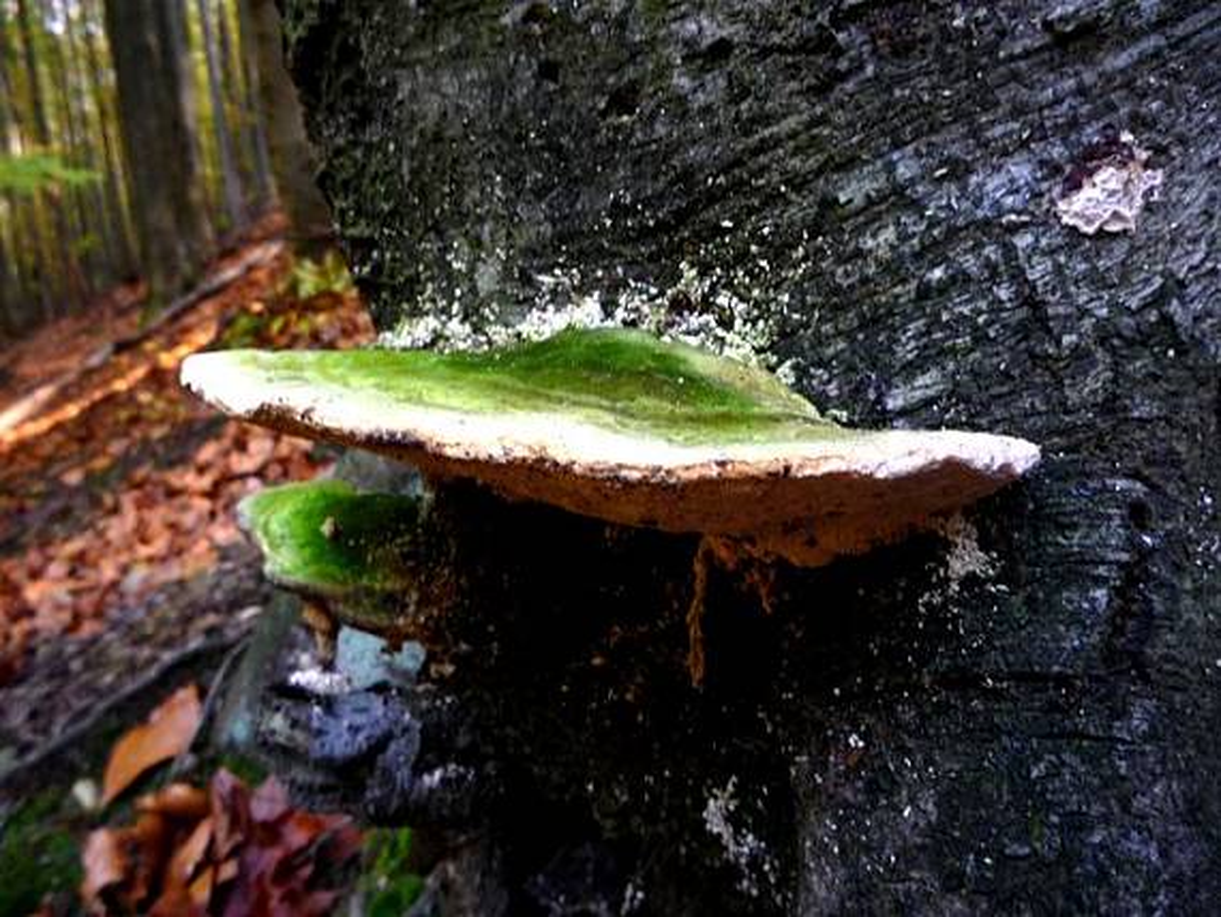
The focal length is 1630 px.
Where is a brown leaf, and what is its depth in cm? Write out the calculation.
Position in the image: (153, 742)
Edges: (103, 791), (198, 695)
Apparent size = √((198 − 103)² + (791 − 695)²) = 135 px
Actual size ≈ 7.1 cm
Distance = focal length × actual size / apparent size = 1630 × 7.1 / 135 = 85.7 cm
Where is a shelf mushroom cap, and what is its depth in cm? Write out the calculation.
Position in the image: (626, 440)
Edges: (183, 369), (1024, 472)
Apparent size = √((1024 − 183)² + (472 − 369)²) = 847 px
Actual size ≈ 19.2 cm
Distance = focal length × actual size / apparent size = 1630 × 19.2 / 847 = 36.9 cm
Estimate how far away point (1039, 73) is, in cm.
41.5
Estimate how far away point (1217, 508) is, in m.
0.40
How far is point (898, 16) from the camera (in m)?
0.42
